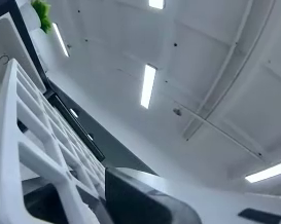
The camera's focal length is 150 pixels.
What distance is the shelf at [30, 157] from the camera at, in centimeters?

5.6 cm.

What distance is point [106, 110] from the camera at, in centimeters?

456.3 cm.

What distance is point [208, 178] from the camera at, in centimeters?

398.1 cm.

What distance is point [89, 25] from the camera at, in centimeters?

370.5 cm.

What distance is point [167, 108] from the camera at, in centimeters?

399.8 cm.

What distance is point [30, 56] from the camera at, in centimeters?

32.7 cm.

